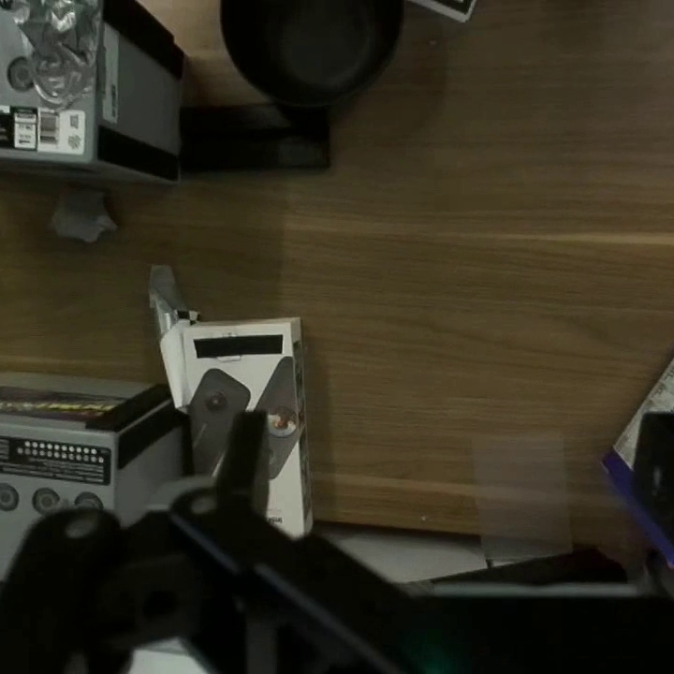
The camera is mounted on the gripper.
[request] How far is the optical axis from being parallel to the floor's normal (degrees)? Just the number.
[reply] 10
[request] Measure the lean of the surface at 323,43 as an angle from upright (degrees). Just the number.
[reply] 88
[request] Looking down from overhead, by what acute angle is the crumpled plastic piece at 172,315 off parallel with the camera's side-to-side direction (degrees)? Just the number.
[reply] 67
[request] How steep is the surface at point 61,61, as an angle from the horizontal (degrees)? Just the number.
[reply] 11
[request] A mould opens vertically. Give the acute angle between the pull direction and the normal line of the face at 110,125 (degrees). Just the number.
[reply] 89
